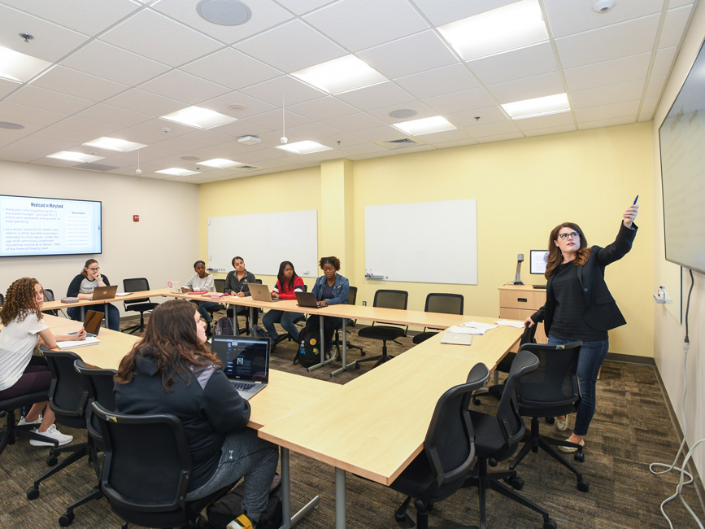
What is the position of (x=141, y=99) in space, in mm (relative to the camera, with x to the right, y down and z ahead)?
(-2072, -1616, 3894)

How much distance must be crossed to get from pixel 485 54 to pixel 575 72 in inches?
37.0

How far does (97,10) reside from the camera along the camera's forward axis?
2432mm

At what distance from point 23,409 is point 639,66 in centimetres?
576

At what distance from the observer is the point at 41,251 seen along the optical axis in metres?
6.76

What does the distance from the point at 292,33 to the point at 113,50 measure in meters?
1.34

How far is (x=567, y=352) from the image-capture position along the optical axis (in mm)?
2481

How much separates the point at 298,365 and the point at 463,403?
3.53 meters

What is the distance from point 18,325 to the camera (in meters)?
2.69

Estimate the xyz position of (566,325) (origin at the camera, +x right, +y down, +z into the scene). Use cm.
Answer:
(143, 41, 284)

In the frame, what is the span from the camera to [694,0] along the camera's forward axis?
8.53 feet

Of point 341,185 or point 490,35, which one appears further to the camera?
point 341,185

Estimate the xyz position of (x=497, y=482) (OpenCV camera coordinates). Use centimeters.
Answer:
(80, 121, 233)

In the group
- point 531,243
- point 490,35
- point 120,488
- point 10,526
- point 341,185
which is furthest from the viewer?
point 341,185

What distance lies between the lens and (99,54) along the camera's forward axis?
2952mm

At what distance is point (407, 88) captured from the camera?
386 cm

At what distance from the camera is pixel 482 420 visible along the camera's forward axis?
236cm

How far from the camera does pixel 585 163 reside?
539 cm

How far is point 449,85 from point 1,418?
16.5ft

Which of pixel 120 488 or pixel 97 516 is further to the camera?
pixel 97 516

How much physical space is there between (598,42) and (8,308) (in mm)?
4610

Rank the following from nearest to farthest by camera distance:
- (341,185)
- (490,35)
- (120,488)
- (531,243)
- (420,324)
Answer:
1. (120,488)
2. (490,35)
3. (420,324)
4. (531,243)
5. (341,185)

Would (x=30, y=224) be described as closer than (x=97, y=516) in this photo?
No
